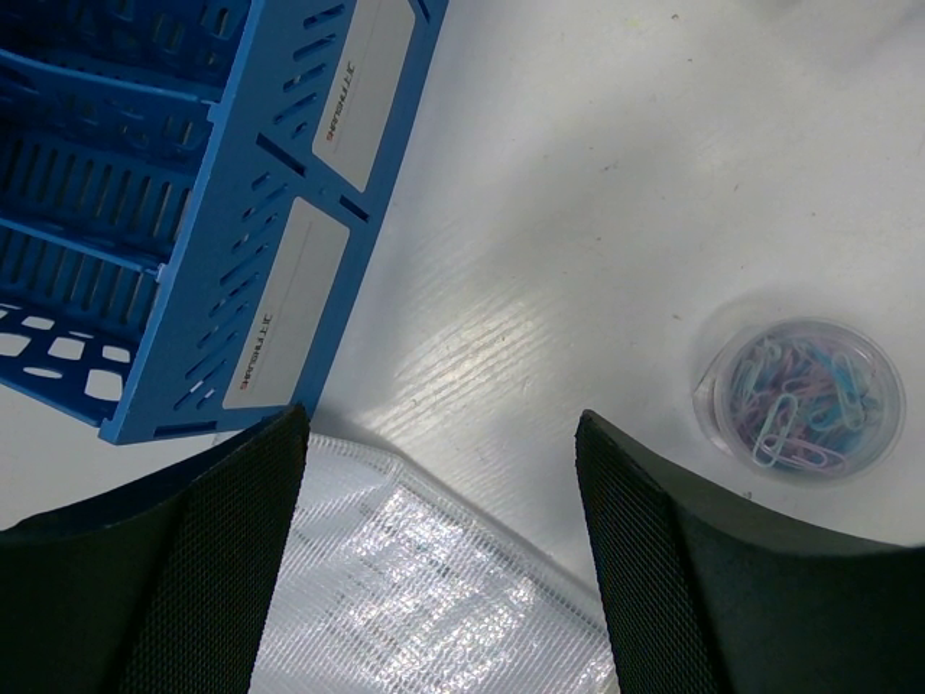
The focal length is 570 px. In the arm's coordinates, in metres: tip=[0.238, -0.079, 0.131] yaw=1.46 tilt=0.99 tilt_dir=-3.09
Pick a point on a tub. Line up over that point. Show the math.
Tub: at (802, 398)
Spot straight below the gripper: (512, 410)
Gap right in the picture ≈ 0.111 m
Gap up in the picture ≈ 0.007 m
Picture right, in the arm's axes = (cos(yaw), sin(yaw)) = (cos(1.46), sin(1.46)) = (0.111, 0.994)
Picture up, in the arm's axes = (-sin(yaw), cos(yaw)) = (-0.994, 0.111)
Move = gap right * picture right + gap up * picture up = 0.111 * (0.111, 0.994) + 0.007 * (-0.994, 0.111) = (0.005, 0.111) m
Goal = tip + move = (0.238, -0.079) + (0.005, 0.111) = (0.243, 0.032) m
Length of the move = sqrt(0.005^2 + 0.111^2) = 0.111 m
Already lined up (within 0.02 m)? 0.111 >= 0.02, so no
